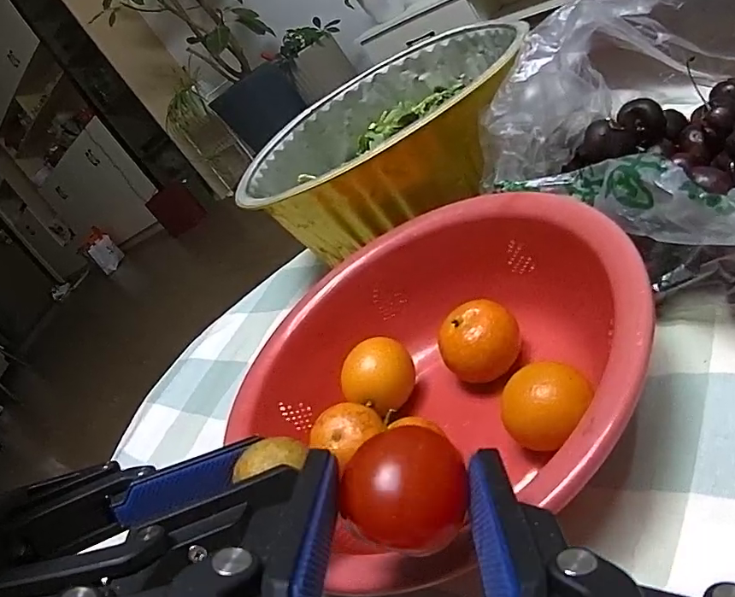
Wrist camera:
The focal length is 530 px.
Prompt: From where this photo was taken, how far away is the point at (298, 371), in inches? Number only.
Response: 10.7

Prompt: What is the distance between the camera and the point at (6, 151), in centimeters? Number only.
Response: 390.9

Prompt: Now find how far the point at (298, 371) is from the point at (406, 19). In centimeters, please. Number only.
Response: 202.1

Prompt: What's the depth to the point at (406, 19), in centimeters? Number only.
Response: 190.9

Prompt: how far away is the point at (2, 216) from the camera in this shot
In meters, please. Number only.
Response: 4.488

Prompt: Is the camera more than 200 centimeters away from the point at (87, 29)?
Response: yes

